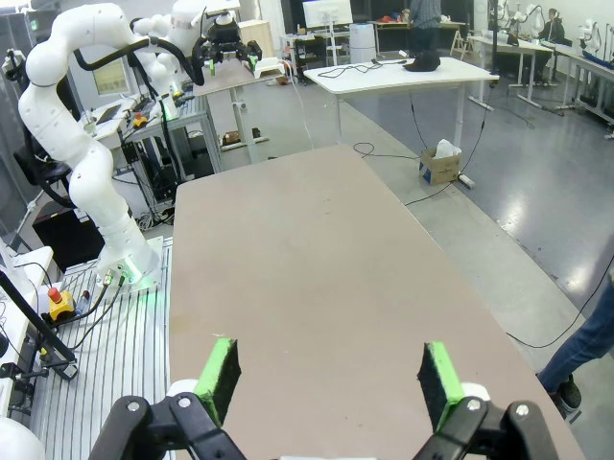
Operator: Quick one: depth of point column 500, row 219, in meters? Answer in JSON.
Robot: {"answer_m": 2.15}
Operator: Compare point column 155, row 232 with point column 293, row 96: which one is closer to the camera? Answer in JSON.
Robot: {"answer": "point column 155, row 232"}
Operator: Checking: how far is point column 605, row 264 from my camera right now, in meters? Answer in JSON.
Robot: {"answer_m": 1.69}
Operator: Is point column 159, row 126 more remote from the camera than point column 34, row 305? Answer in JSON.
Robot: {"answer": true}
Operator: Depth to point column 377, row 138, please. [meters] Answer in JSON.
Robot: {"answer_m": 3.24}
